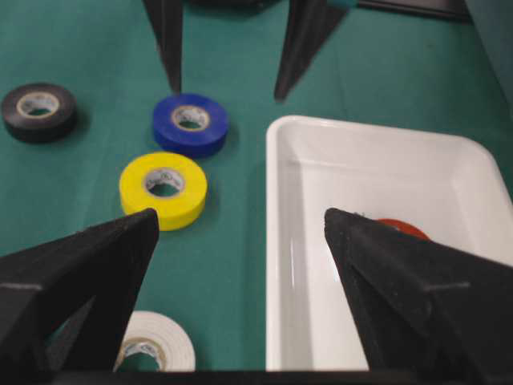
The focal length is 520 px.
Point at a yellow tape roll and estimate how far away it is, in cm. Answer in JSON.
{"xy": [150, 170], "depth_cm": 44.3}
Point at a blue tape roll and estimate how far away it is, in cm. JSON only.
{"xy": [189, 120], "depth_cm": 51.4}
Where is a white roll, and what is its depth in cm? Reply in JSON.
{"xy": [152, 334], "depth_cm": 35.4}
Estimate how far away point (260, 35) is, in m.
0.63
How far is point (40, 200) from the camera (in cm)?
42.9
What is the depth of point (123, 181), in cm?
43.0
